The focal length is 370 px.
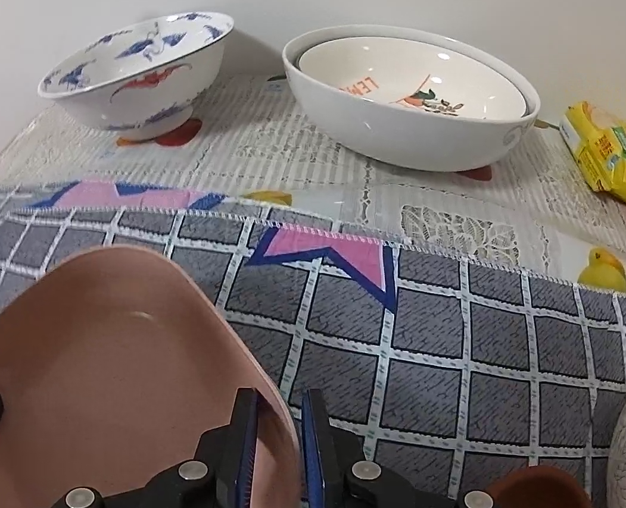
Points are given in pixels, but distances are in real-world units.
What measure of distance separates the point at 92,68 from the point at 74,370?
32.3cm

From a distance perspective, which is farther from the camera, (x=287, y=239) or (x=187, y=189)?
(x=187, y=189)

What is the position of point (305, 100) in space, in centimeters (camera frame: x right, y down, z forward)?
(-0.3, -10.3, 22.9)

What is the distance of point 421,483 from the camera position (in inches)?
5.12

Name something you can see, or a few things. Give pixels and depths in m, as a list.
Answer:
- crane bowl [142, 75]: 0.212 m

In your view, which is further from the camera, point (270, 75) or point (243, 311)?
point (270, 75)

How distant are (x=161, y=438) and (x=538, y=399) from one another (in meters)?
0.178

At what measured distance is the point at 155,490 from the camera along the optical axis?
58 mm

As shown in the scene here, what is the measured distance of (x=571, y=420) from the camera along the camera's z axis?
0.468 feet

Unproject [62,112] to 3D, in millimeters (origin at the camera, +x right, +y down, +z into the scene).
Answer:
(-301, -190, 356)

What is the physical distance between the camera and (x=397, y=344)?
0.563 ft

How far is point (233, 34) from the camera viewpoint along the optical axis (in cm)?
34.0

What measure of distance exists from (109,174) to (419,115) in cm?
23.5

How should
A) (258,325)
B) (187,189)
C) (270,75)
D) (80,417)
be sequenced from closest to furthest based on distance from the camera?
(80,417) < (258,325) < (187,189) < (270,75)

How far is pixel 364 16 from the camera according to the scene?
0.312 metres

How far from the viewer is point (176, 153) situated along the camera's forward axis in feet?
0.904

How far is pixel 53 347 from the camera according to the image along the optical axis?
13.0 centimetres

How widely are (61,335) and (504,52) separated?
0.437 m
